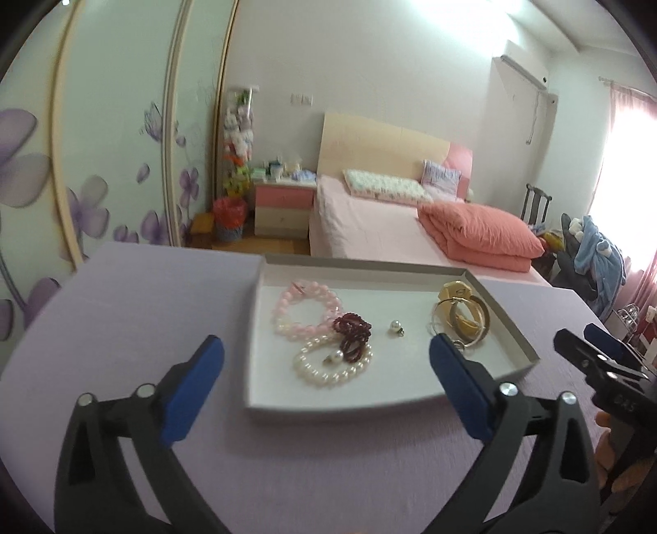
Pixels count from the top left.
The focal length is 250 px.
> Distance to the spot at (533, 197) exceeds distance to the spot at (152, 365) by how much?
That's about 174.9 centimeters.
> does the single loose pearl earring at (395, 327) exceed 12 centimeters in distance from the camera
yes
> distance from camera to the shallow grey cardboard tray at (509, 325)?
Somewhere near 27.2 centimeters.
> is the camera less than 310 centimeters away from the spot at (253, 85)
yes
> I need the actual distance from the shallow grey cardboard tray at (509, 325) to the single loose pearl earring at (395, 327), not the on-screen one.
I'd say 16.9 centimeters.
